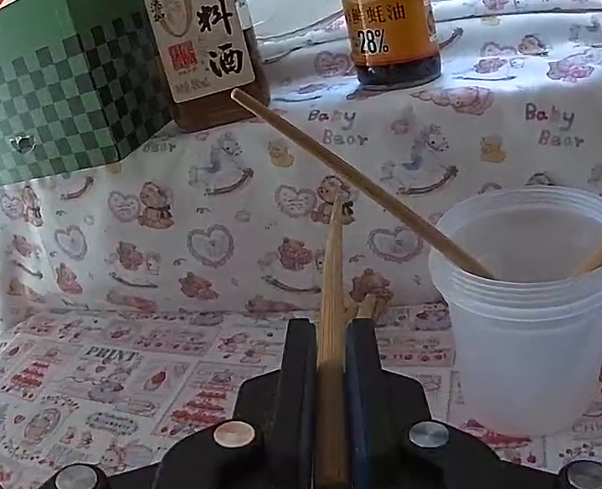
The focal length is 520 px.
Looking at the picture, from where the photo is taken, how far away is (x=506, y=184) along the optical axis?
29.9 centimetres

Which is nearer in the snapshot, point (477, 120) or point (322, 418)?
point (322, 418)

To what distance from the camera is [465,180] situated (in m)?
0.303

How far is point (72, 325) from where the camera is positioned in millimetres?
441

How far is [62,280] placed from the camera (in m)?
0.430

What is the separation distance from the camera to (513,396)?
0.726 ft

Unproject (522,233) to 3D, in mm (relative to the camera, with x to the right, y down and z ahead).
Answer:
(118, -5, 258)

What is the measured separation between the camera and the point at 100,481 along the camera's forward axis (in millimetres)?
71

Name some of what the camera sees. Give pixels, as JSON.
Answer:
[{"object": "round bamboo chopstick", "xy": [332, 306]}]

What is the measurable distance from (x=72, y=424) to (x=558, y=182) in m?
0.359

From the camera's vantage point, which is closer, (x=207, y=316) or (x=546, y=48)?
(x=546, y=48)

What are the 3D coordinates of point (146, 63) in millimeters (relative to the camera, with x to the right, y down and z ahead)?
(-119, -135, 361)

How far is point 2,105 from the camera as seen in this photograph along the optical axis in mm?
330

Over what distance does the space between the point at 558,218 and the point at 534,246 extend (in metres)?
0.020

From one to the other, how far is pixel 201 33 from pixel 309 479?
0.983 feet

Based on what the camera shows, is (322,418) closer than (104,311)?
Yes

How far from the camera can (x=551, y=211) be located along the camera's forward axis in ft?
0.821

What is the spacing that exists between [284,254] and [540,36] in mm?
254
